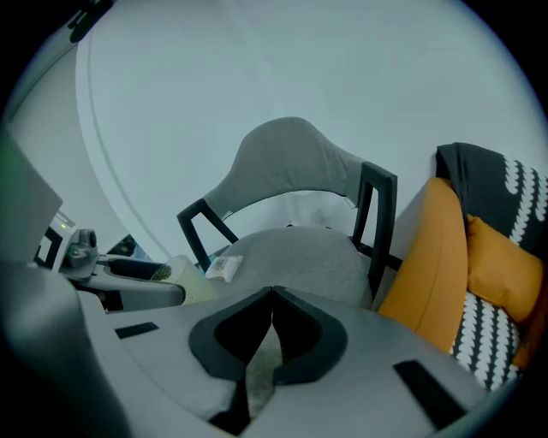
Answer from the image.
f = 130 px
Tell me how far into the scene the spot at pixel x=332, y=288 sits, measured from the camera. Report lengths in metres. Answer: 0.221
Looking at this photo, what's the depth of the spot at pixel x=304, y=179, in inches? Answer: 17.2
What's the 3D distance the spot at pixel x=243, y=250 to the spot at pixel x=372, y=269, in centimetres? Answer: 35.9
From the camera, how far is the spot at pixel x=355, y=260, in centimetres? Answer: 26.0
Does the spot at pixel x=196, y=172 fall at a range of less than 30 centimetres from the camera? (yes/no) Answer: no
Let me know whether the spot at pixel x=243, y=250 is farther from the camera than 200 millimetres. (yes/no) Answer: yes
